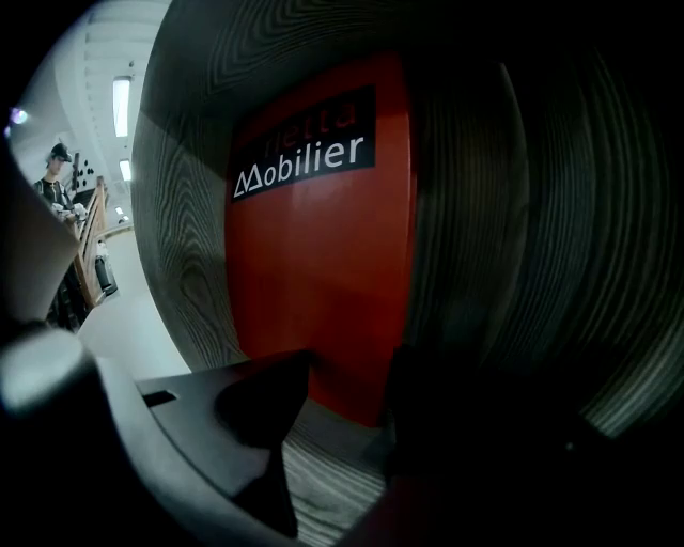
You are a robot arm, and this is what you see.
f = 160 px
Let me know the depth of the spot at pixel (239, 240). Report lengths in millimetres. 115 millimetres
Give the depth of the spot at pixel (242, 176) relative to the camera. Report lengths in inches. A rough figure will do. 4 inches
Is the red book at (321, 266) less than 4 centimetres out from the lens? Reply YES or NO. NO
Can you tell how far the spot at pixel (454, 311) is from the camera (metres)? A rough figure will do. 0.11 metres
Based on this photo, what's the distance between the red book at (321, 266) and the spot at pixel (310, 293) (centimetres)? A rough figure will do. 2 centimetres
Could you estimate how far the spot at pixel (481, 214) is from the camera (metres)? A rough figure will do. 0.08 metres
